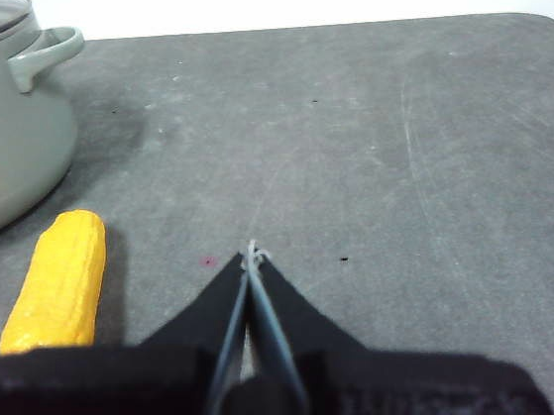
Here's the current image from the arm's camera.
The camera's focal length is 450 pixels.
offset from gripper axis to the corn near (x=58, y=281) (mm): 104 to the left / 66 down
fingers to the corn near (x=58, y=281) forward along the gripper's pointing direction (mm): 97
